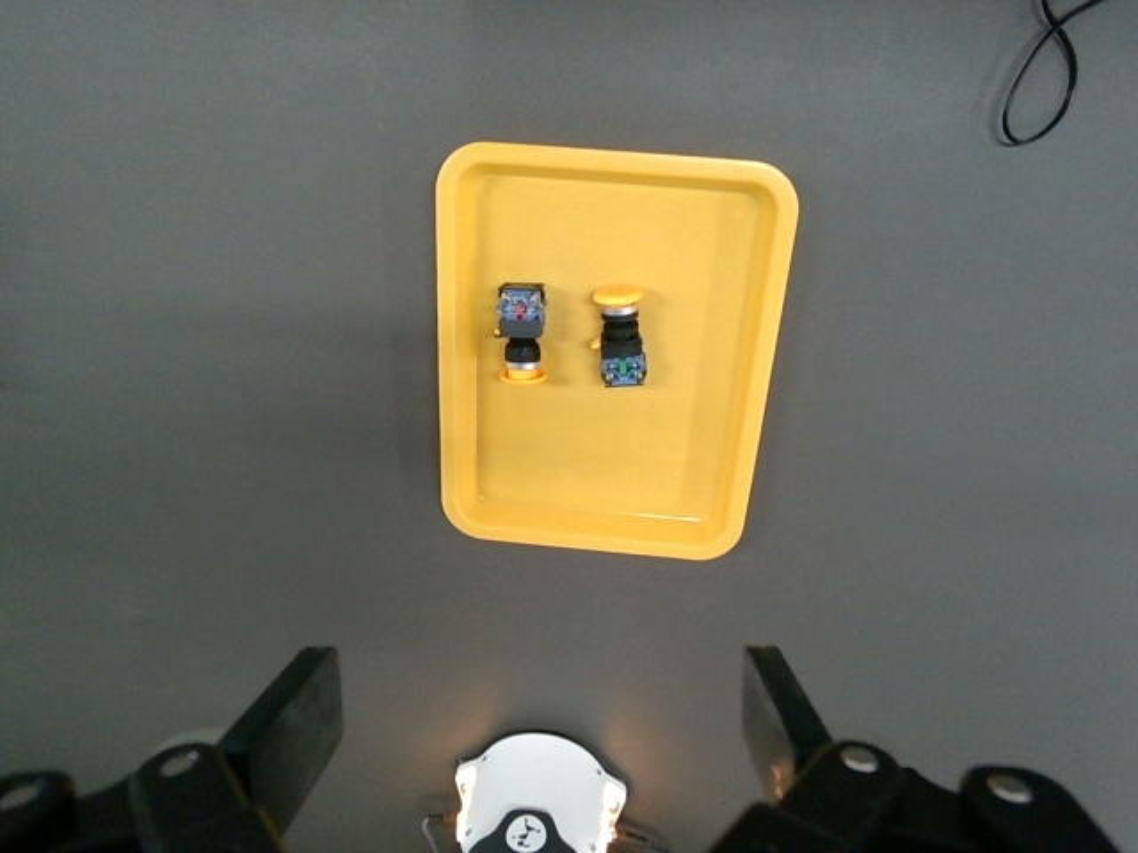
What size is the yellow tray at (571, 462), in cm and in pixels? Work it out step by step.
Real size ≈ 33.2 cm
Edges: (588, 548), (621, 151)
Size in pixels = √((621 − 588)² + (548 − 151)²) = 398 px
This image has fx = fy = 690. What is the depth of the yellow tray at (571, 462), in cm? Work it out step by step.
Distance from the camera = focal length × real size / size in pixels = 690 × 33.2 / 398 = 57.6 cm
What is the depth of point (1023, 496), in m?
0.590
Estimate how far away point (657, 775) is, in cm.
74.8
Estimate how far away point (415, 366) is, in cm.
59.4
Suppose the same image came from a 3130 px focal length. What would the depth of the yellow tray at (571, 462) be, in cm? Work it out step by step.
Distance from the camera = focal length × real size / size in pixels = 3130 × 33.2 / 398 = 261.1 cm
